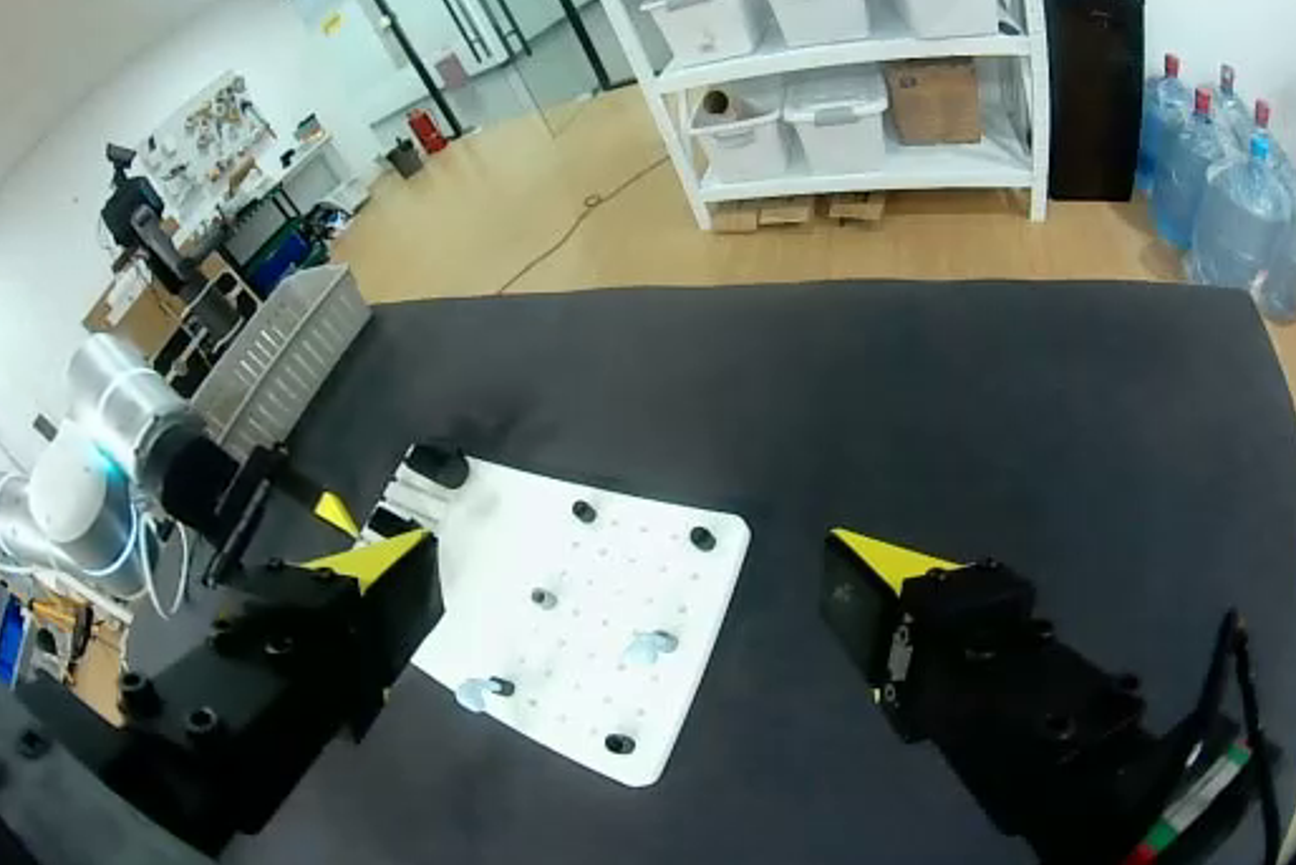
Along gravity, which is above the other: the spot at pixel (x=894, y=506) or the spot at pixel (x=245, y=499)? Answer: spot at pixel (x=245, y=499)
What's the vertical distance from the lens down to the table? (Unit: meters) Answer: 0.272
